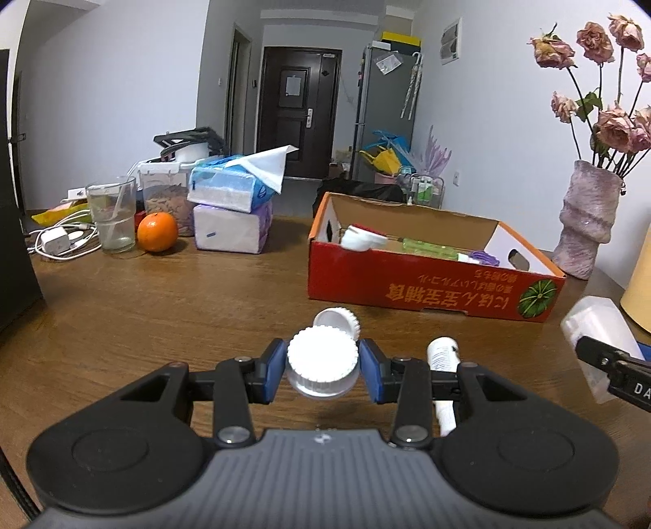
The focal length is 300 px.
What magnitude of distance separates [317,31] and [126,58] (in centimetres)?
296.0

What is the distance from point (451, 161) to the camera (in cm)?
188.5

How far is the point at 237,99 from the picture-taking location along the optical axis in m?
3.462

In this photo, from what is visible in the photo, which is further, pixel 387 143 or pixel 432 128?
pixel 387 143

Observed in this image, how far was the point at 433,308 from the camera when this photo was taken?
34.2 cm

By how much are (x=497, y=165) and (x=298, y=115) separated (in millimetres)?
3766

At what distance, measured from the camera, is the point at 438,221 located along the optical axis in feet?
1.718

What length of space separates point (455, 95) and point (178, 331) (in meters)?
2.257

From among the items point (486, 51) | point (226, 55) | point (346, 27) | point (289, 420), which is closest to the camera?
point (289, 420)

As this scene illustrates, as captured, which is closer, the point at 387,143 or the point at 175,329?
the point at 175,329

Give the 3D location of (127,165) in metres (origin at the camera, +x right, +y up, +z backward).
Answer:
(-1.927, 1.035, -2.404)

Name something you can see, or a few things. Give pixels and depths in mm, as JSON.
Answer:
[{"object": "white cap", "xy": [322, 357], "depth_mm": 134}]

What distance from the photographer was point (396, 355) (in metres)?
0.278

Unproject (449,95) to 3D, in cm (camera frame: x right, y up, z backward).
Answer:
(93.2, 131.2, -185.2)

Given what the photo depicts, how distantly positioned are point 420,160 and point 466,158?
3.109 feet

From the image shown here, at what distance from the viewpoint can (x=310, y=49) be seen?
3.788m

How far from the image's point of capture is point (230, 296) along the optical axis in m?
0.340

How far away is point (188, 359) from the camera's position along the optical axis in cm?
24.4
